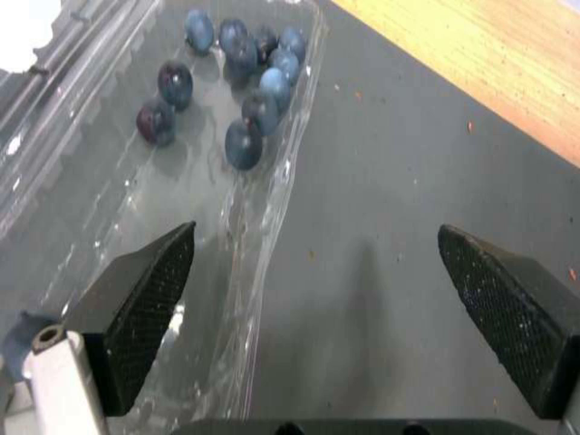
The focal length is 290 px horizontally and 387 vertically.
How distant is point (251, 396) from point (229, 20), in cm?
17.8 cm.
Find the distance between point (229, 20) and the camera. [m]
0.199 m.
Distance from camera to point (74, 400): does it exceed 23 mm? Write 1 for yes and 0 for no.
1
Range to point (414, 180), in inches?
7.5 in.
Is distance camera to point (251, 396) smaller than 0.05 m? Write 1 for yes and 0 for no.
0
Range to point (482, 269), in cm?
9.3 cm.
